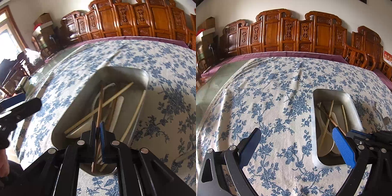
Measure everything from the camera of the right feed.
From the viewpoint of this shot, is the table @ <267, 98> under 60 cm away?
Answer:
yes
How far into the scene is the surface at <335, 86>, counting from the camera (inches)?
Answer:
Somewhere near 14.7 in.
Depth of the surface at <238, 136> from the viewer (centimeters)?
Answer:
Somewhere near 20.2 cm.
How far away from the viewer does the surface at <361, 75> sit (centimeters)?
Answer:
48.5 cm or so.
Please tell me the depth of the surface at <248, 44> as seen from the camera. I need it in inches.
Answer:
43.8 in.
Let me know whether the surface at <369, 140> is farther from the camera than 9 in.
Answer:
no
